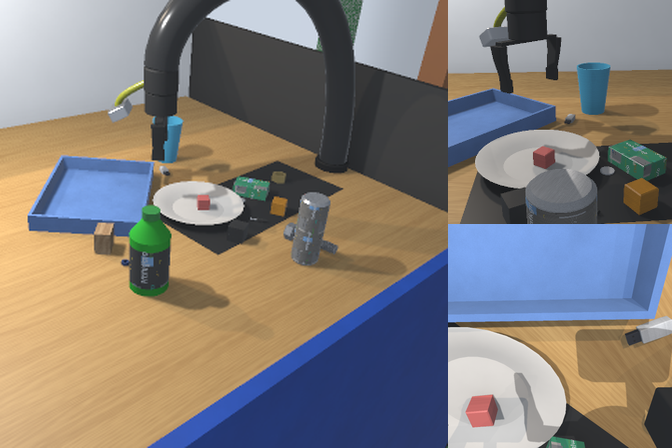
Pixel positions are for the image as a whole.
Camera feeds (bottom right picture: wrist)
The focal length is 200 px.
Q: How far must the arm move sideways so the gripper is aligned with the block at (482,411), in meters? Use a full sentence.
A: The left/right displacement of the block at (482,411) relative to the tool tip is 0.065 meters to the left.
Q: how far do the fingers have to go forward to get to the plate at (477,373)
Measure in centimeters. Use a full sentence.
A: Along the gripper's pointing direction, the plate at (477,373) lies ahead of the fingertips by 9.9 centimeters.
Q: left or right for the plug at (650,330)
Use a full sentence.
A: With respect to the fingers, the plug at (650,330) is located on the right.
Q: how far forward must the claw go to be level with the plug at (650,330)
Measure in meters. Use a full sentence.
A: Along where the gripper points, the separation between its tips and the plug at (650,330) is 0.090 meters.
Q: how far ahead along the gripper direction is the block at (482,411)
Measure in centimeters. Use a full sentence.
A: Counting only the direction the gripper points, the block at (482,411) is ahead of the jaw tips by 7.6 centimeters.
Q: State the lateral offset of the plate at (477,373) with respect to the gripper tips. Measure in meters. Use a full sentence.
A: With respect to the gripper tips, the lateral displacement of the plate at (477,373) is 0.072 meters to the left.
